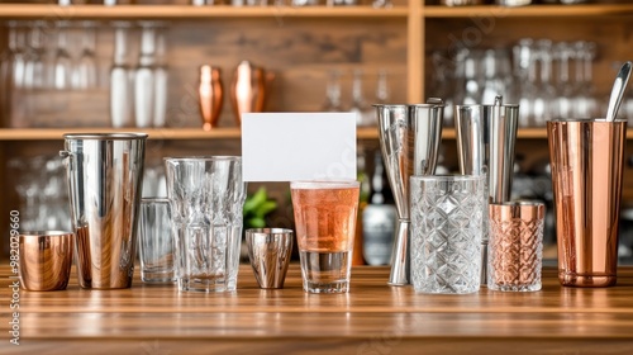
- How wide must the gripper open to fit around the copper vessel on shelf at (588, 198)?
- 7 centimetres
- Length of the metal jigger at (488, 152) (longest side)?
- 19 centimetres
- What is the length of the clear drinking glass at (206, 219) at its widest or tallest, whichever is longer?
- 14 centimetres
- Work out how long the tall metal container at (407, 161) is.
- 19 centimetres
